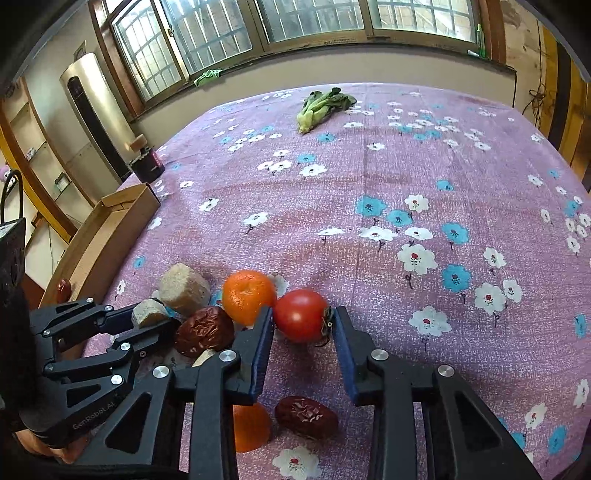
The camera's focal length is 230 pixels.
Q: Could you tell me the width of the red tomato?
A: Close to 0.027 m.
Q: Could you work out the distance between the small date @ column 307, row 412 and the red tomato @ column 300, row 315?
A: Around 0.050 m, point to point.
